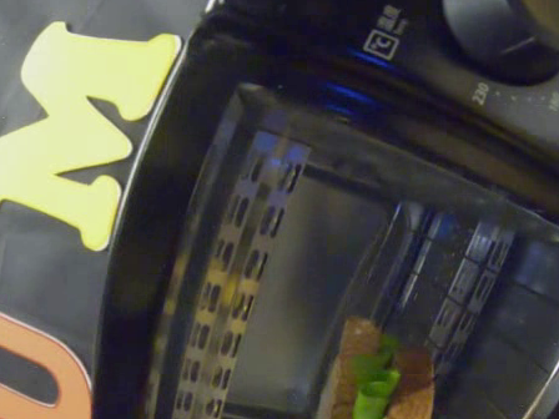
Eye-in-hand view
Of the surface at (38, 414) and the surface at (472, 165), which has the smaller depth? Tell me briefly.
Answer: It's the surface at (472, 165).
Say whether the surface at (253, 0) is located less than 120 mm from the camera that shot this.
Answer: yes
Looking at this photo, what's the depth of the surface at (20, 247) (mm)? Tell me briefly.
Answer: It's about 548 mm away.
How far does the camera sit from the surface at (504, 34) (mm)? Tell me briefly.
Answer: Close to 67 mm.
camera to the surface at (87, 188) distance pls
Answer in mm. Tell me briefly.
Answer: Somewhere near 552 mm.
what is distance of the surface at (94, 211) to the camera
Answer in mm. Tell me briefly.
Answer: Approximately 554 mm.
